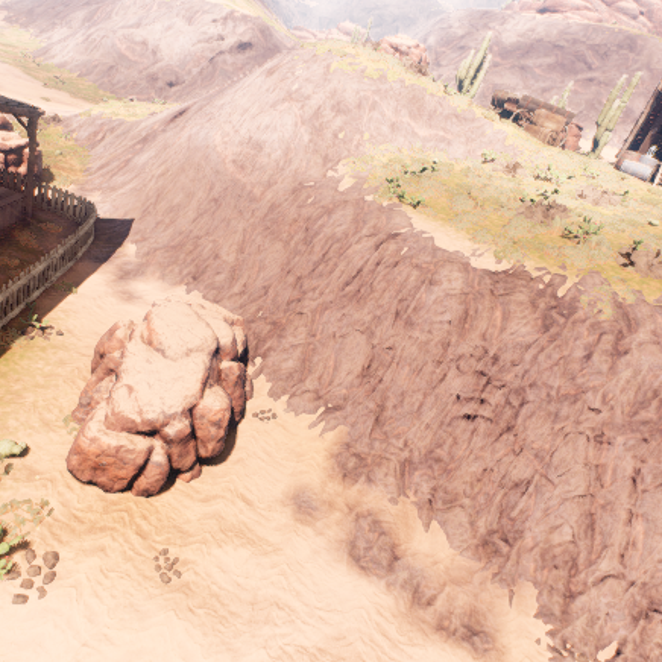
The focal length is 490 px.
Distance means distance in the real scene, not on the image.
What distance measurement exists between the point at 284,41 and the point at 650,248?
42.3 m

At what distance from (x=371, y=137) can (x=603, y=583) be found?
573 inches

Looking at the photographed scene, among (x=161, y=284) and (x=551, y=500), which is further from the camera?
(x=161, y=284)

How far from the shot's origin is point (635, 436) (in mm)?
9586

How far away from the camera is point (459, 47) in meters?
57.2

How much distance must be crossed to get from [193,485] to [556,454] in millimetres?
7016

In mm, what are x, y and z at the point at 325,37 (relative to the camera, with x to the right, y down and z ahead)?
(-800, -36187, 57824)

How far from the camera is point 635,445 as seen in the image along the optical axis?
9555 millimetres

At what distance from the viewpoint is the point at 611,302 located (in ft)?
35.8

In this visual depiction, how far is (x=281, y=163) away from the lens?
51.9ft

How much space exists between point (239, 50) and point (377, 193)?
113ft

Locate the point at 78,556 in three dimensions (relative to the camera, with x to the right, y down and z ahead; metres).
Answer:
(-3.80, 3.35, 7.25)

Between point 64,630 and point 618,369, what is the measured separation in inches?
409

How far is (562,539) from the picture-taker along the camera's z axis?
9.52 meters

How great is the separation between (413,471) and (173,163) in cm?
1444

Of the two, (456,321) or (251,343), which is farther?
(251,343)

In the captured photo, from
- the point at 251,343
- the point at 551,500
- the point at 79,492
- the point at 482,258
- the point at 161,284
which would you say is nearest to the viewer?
the point at 79,492

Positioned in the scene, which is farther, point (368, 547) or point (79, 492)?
point (368, 547)

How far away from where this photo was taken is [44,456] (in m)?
8.43

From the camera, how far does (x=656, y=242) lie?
13555mm

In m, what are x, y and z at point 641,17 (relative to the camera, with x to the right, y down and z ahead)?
(35.23, -35.92, 55.73)

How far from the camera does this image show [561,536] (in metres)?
9.55

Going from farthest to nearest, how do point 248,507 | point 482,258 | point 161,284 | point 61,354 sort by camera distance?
point 161,284, point 482,258, point 61,354, point 248,507
